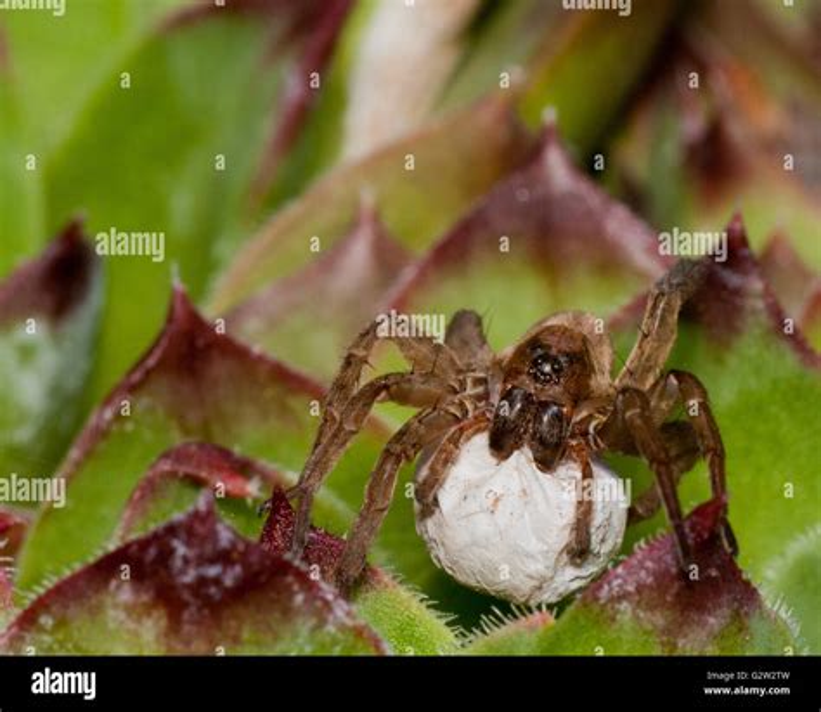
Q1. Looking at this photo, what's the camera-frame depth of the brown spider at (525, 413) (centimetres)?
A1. Maybe 7.7 cm.

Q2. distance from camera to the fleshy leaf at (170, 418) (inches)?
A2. Maybe 3.0 in.

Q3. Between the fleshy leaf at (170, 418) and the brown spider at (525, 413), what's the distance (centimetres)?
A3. My estimate is 1.1 cm.

